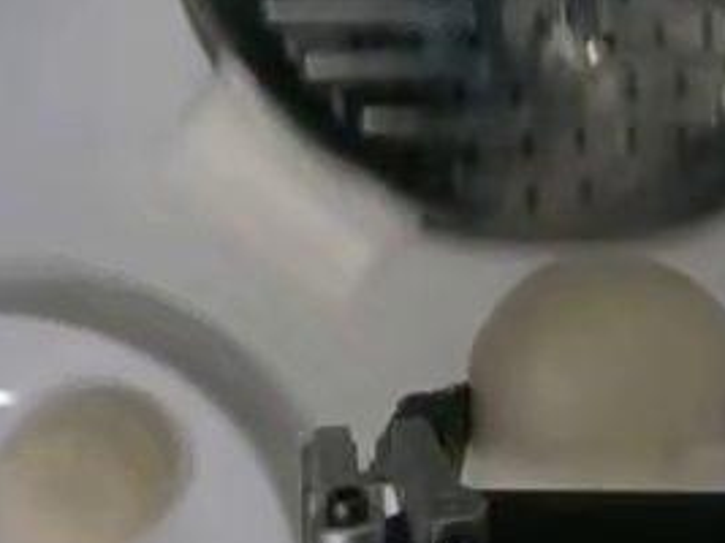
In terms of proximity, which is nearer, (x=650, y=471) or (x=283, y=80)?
(x=650, y=471)

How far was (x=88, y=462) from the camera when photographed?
0.50 m

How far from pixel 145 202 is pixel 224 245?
45 mm

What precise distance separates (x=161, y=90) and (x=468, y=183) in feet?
0.70

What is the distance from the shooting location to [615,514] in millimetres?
154

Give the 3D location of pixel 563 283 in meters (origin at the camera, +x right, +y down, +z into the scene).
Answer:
(0.053, 0.003, 0.231)

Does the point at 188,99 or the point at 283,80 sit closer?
the point at 283,80

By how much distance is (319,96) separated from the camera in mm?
356

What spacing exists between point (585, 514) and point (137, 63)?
407 mm

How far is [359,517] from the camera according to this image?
15.3cm

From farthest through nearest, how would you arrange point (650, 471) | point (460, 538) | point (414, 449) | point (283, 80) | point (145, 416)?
1. point (145, 416)
2. point (283, 80)
3. point (650, 471)
4. point (414, 449)
5. point (460, 538)

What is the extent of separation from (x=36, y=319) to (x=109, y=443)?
0.238 feet

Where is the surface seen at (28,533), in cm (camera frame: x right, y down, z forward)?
(-16.0, 12.8, 50.3)

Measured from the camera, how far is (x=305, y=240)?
51.1 cm

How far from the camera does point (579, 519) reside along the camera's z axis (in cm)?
15.4

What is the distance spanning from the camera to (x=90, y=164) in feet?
1.64

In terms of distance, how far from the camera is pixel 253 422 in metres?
0.52

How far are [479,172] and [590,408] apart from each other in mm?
161

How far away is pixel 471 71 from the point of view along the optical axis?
36.4cm

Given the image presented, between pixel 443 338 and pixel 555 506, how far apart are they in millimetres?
363

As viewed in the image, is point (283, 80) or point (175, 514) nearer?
point (283, 80)

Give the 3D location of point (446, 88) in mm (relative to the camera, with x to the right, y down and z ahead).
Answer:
(35, -75, 363)

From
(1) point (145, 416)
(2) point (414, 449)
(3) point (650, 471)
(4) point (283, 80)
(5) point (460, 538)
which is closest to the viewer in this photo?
(5) point (460, 538)
